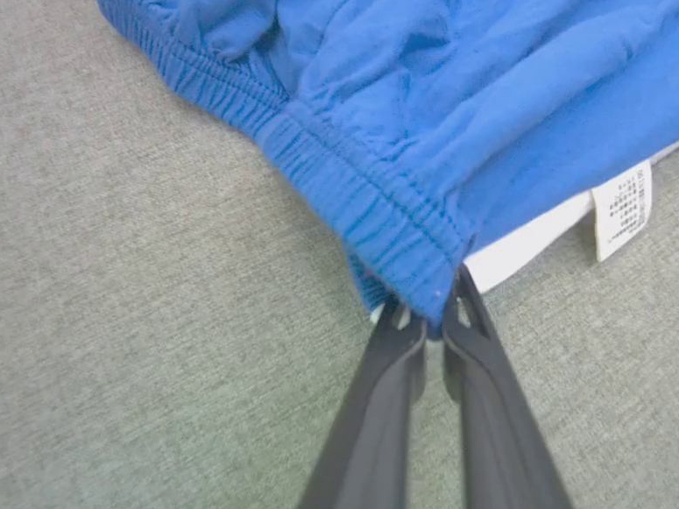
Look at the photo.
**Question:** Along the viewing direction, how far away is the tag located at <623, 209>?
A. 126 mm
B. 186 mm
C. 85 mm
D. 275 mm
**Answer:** A.

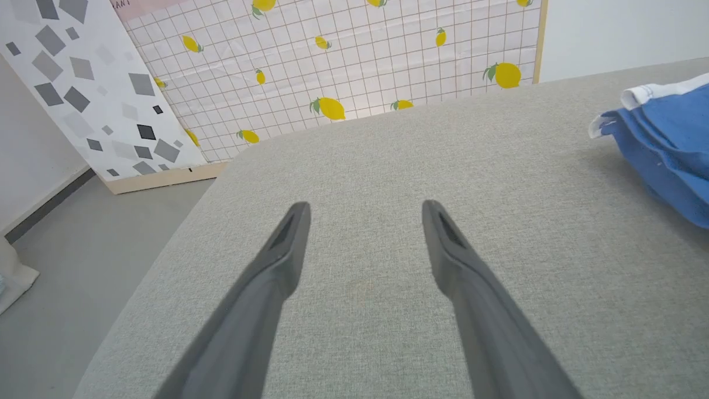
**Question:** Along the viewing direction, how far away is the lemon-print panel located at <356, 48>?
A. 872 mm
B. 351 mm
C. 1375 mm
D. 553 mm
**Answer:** A.

